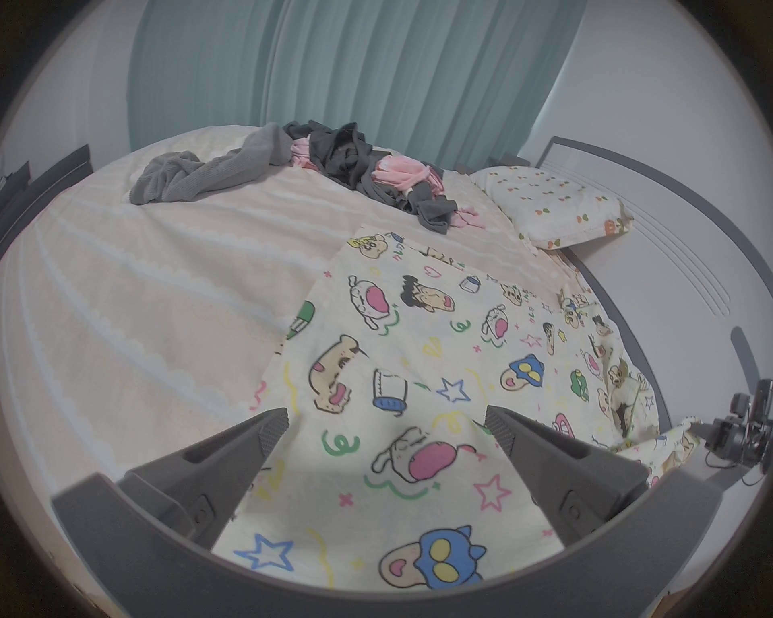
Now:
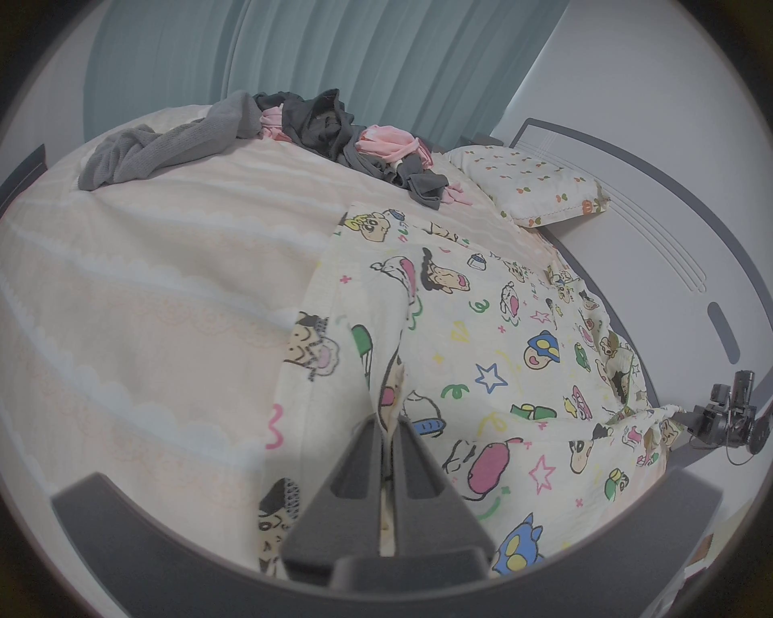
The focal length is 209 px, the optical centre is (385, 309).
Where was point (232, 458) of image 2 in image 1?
[226, 413]
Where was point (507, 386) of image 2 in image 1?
[470, 402]
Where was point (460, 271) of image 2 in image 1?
[448, 293]
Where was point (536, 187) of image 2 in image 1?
[556, 208]
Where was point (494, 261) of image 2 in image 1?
[489, 284]
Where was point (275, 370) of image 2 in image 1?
[268, 358]
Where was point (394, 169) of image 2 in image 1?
[405, 196]
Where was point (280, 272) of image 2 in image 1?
[287, 288]
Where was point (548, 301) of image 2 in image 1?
[547, 325]
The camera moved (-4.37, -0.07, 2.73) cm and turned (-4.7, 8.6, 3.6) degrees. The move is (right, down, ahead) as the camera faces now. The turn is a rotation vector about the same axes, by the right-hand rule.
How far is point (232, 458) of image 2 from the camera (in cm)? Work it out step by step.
In image 1: (226, 413)
Lens distortion: too large to triangulate
Depth by eye ≈ 6.5 cm
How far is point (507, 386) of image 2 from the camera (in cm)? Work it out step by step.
In image 1: (470, 402)
Lens distortion: too large to triangulate
Depth by eye ≈ 13.9 cm
